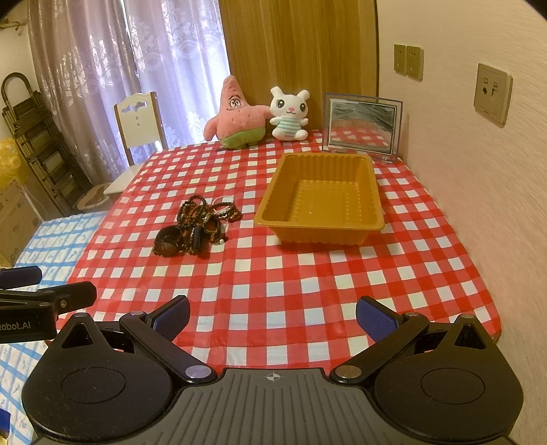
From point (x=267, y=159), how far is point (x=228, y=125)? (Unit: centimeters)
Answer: ~16.8 cm
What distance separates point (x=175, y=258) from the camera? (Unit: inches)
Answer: ~18.3 in
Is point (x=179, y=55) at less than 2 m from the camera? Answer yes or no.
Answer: yes
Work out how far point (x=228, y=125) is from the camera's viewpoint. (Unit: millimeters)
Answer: ~718 mm
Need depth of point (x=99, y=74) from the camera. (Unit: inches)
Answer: ~48.9 in
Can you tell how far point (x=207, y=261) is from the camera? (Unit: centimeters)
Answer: ~45.2 cm
